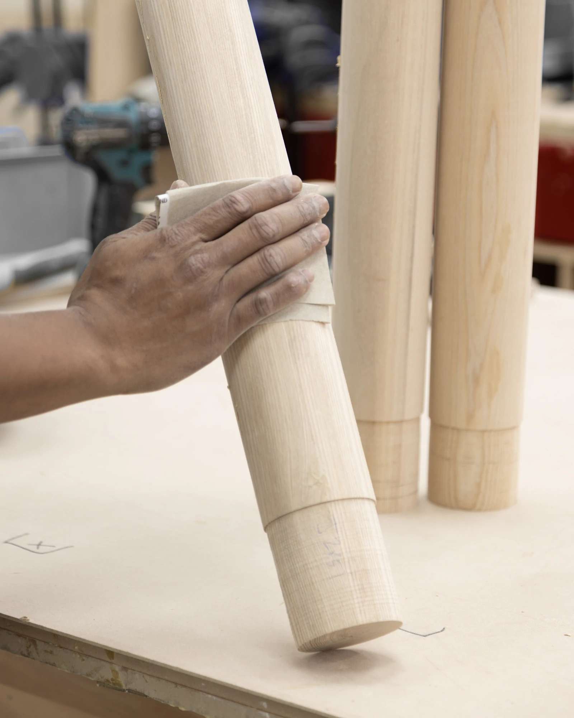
Operator: distance camera the cordless power drill
Robot: 190 centimeters
Operator: Which is further into the scene, the sandpaper sheet or the point at (410, 303)?
Robot: the point at (410, 303)
Operator: So how far away from us is the point at (263, 219) in this picture?
Robot: 86 centimeters
Operator: How far is the point at (527, 567) from me, looking through this camera?
Robot: 100 centimeters
Operator: Guess how far the point at (507, 612) is from the lens.
Robot: 93 centimeters
Operator: Can you measure the cordless power drill at (113, 154) to the sandpaper sheet at (316, 262)?
Robot: 106 centimeters
